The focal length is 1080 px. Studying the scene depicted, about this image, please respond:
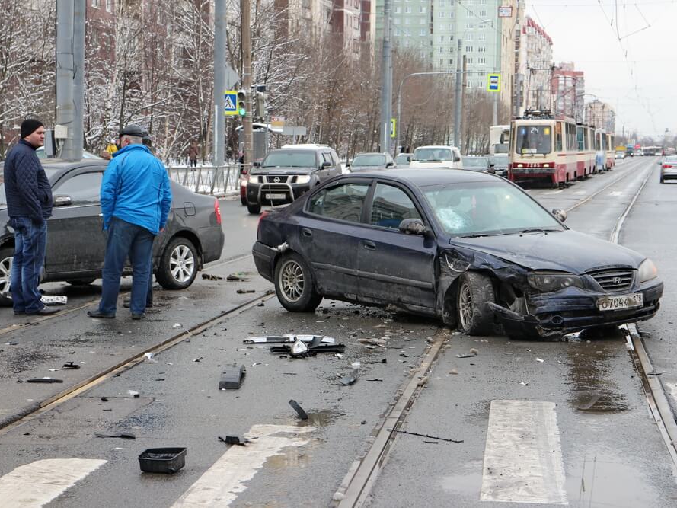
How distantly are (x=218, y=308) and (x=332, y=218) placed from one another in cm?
158

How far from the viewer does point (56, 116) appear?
69.5 feet

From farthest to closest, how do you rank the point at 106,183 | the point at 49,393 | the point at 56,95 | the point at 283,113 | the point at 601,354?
1. the point at 283,113
2. the point at 56,95
3. the point at 106,183
4. the point at 601,354
5. the point at 49,393

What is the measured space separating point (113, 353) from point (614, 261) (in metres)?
4.21

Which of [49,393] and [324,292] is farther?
[324,292]

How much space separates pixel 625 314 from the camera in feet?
29.4

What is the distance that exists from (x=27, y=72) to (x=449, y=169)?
33.8 metres

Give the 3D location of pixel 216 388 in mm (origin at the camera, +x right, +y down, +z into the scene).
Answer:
(-827, 915, 7344)

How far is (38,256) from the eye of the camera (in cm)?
1048

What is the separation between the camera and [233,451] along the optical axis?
5.74 metres

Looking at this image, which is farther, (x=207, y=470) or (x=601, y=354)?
(x=601, y=354)

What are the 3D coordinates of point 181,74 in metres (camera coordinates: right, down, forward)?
(-8.23, -9.42, 56.75)

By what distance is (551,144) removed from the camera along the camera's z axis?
45.7 metres

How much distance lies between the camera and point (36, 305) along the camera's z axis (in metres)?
10.5

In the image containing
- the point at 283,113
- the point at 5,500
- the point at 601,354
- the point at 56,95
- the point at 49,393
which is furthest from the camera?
the point at 283,113

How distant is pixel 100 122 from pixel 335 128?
1033 inches

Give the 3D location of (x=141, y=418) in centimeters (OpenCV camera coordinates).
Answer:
(-118, 98, 647)

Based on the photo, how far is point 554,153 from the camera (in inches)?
1804

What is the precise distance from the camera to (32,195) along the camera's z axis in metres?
10.3

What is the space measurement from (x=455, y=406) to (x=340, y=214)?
4.15 m

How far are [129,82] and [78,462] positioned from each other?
4481cm

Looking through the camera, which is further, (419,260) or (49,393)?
(419,260)

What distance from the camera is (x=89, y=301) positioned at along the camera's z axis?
11.8m
